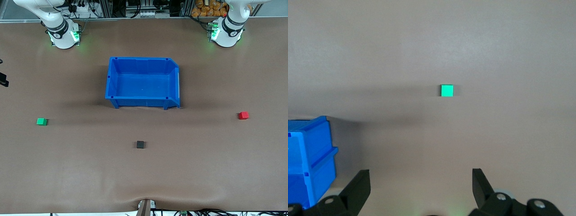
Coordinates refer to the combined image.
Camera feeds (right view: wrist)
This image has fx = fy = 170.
depth from camera for the spot at (355, 181)
In centimeters, please. Number only.

12.6

Give me the depth of the green cube @ (446, 90). In centimeters, please. Number only.

53.7

Find the distance between the spot at (348, 62) and the camera. In centimeters, please. Number only.

54.3

camera to the spot at (397, 131) distance pls
In centimeters, please. Number only.

59.8

